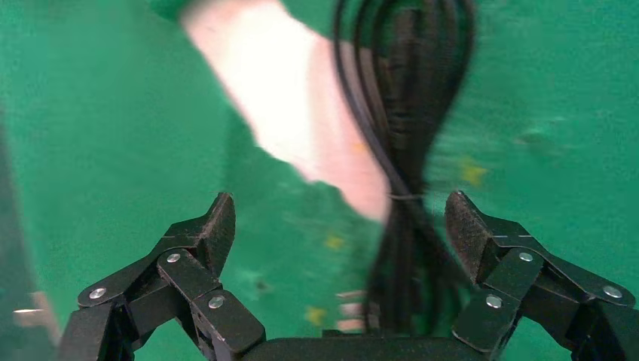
(1) Estimate the camera's range to pixel (270, 85). Use inches.
Solution: ~7.7in
(2) camera to pixel (562, 301) distance pls
Use inches.
Solution: ~3.8in
(3) How far is pixel (228, 180) to pixel (562, 301) in inches?
Solution: ~7.6in
(4) Distance between pixel (270, 85) and pixel (126, 134) please
Use inches.
Solution: ~5.3in
(5) In three-dimensional space, how far apart are pixel (354, 80) and pixel (420, 212) in inches?
Solution: ~3.3in
